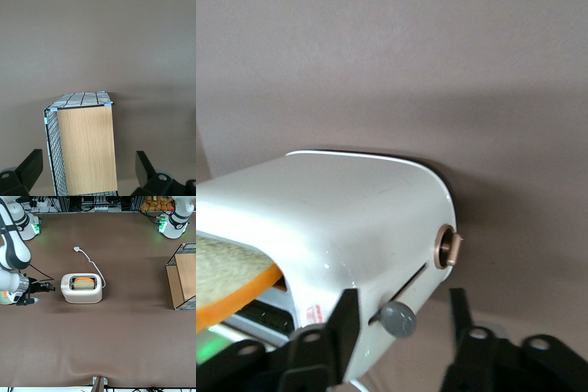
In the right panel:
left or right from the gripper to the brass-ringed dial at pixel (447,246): right
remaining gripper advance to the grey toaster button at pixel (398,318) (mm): 49
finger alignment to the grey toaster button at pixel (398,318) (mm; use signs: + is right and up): (-8, -38)
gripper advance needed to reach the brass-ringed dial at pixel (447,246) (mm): 138
